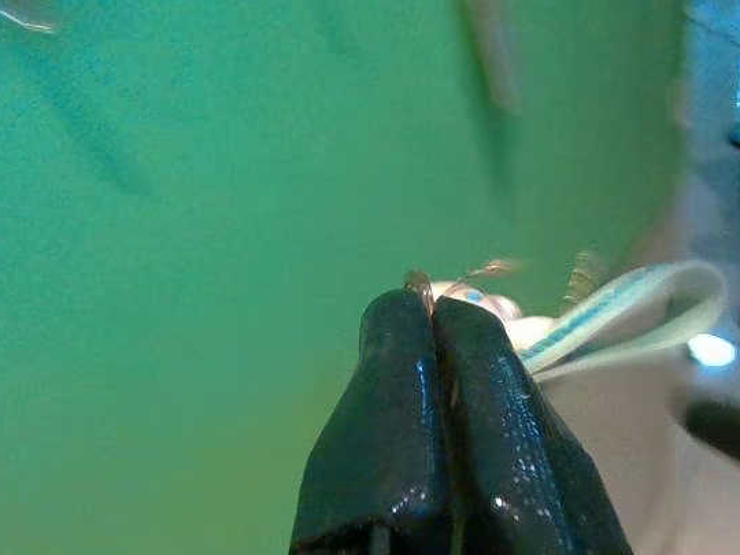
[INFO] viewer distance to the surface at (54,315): 6 in
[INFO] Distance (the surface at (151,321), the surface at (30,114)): 3 in
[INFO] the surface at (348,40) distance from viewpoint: 9 in
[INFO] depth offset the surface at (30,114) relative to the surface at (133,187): -1 in
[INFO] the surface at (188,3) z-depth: 7 in
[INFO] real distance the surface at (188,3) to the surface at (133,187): 2 in
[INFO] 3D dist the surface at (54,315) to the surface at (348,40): 6 in
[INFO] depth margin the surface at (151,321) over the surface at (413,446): 5 in
